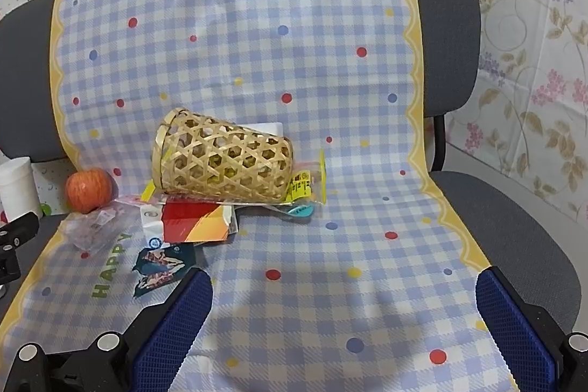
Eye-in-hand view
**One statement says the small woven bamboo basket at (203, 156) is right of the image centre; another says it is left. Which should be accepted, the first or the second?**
the second

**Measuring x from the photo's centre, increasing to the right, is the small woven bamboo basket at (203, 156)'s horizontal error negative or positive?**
negative

